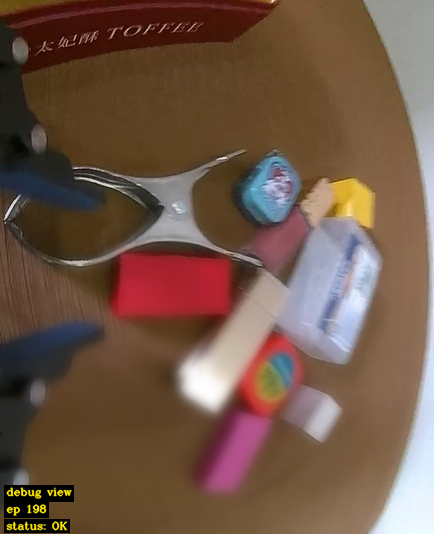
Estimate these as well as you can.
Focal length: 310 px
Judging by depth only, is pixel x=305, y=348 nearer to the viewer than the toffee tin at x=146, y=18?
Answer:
no
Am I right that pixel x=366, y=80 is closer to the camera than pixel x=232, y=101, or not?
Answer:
no
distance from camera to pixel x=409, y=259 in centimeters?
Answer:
around 32.6 centimetres
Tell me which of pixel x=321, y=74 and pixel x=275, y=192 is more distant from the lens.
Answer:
pixel x=321, y=74
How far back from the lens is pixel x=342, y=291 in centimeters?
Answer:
around 19.7 centimetres
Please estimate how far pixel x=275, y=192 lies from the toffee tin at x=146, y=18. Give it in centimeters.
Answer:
around 12.9 centimetres
